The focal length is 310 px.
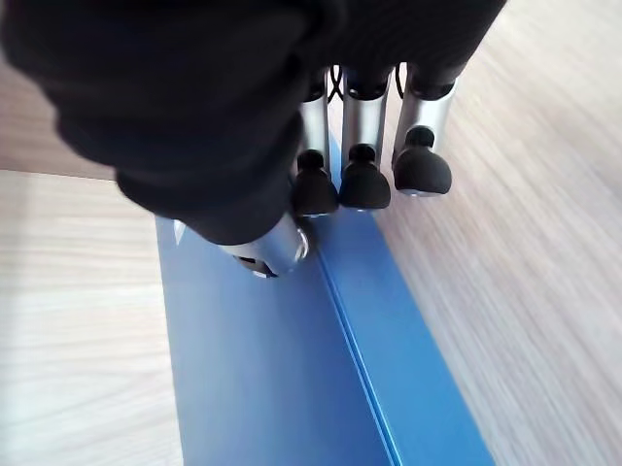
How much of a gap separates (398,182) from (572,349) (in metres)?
0.10

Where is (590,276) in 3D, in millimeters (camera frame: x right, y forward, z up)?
(126, 131, -12)

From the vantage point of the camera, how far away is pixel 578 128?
0.14 metres

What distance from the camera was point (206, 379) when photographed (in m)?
0.24

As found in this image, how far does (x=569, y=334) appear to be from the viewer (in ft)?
0.43

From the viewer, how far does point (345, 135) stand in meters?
0.13

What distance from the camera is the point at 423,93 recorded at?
11.2 centimetres

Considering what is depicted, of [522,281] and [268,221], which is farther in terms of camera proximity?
[522,281]

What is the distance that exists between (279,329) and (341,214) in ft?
0.21

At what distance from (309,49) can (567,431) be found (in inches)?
6.74

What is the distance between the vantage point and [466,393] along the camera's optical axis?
0.15 metres

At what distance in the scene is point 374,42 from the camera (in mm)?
70

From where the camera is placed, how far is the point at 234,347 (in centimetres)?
19.6

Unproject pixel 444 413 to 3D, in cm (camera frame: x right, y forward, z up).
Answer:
(6.3, 13.0, -7.0)

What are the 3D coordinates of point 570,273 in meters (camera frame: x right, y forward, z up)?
(0.121, 0.135, -0.011)

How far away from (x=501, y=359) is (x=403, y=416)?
0.214ft

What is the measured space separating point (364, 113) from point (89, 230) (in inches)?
14.38

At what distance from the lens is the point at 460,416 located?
135mm

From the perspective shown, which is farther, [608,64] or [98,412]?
[98,412]

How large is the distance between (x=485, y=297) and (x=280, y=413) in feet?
0.38

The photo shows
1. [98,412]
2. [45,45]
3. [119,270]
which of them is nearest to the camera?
[45,45]

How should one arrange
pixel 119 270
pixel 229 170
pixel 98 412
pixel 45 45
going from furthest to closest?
pixel 119 270
pixel 98 412
pixel 229 170
pixel 45 45

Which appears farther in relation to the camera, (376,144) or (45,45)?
(376,144)
